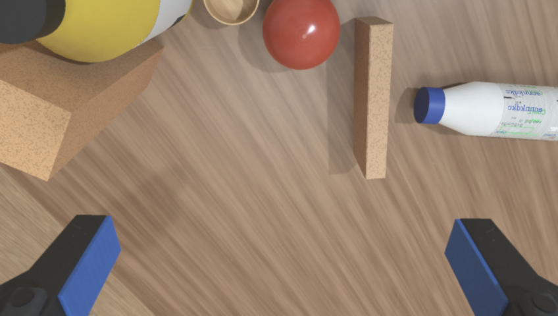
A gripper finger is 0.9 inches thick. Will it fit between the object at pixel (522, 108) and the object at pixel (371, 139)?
yes
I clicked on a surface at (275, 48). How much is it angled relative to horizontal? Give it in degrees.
51
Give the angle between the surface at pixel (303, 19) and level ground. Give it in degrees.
23
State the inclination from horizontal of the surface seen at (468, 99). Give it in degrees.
44
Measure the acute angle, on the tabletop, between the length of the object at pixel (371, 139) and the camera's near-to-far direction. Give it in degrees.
2
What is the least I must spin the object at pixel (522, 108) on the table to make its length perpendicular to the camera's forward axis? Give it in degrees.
4
